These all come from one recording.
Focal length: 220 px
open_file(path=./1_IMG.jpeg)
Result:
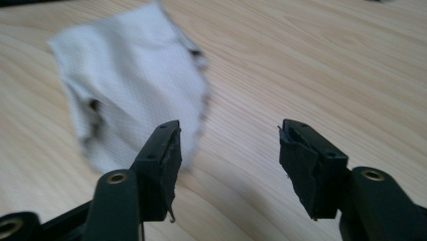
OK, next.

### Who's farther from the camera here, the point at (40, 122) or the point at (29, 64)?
the point at (29, 64)

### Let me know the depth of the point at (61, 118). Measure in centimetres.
15.8 cm

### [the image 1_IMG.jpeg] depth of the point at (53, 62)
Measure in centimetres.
19.1 cm

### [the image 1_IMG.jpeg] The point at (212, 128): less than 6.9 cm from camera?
no

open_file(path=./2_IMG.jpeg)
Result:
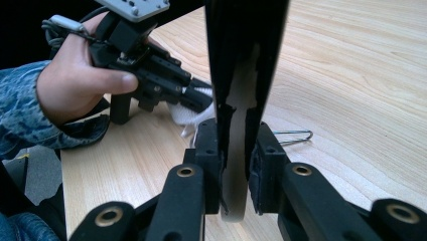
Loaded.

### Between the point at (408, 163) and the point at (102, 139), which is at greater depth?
the point at (102, 139)

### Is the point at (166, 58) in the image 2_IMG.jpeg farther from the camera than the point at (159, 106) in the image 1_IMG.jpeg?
yes

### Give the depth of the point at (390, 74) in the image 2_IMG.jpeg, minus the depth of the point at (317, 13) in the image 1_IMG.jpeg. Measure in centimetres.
3.4 cm

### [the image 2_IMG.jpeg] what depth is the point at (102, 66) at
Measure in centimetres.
20.7 cm

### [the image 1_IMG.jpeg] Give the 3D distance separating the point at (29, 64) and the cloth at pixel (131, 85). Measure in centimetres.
9.9 cm

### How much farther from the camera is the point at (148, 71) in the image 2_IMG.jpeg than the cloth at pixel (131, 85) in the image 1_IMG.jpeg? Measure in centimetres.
5.0 cm

